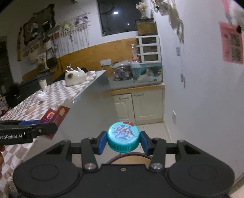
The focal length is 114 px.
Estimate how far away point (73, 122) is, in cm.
44.8
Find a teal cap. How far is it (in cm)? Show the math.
Pixel: (123, 138)
Endpoints: (107, 137), (139, 137)
Apparent span = 139 - 107 = 32 px
True span ≈ 3.9 cm
Distance = focal length * true span / apparent span = 114 * 3.9 / 32 = 13.9 cm
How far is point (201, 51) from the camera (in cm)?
35.6
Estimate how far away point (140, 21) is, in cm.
90.7
